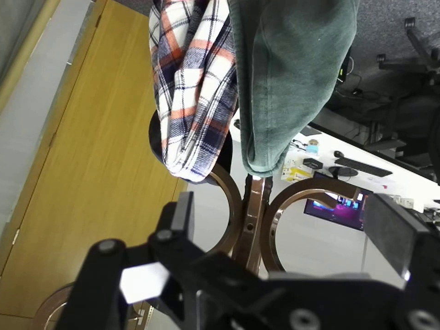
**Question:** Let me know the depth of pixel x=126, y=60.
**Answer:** 2.39 m

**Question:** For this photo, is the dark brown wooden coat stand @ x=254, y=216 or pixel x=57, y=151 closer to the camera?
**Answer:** the dark brown wooden coat stand @ x=254, y=216

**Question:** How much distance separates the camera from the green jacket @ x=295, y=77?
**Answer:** 0.32 m

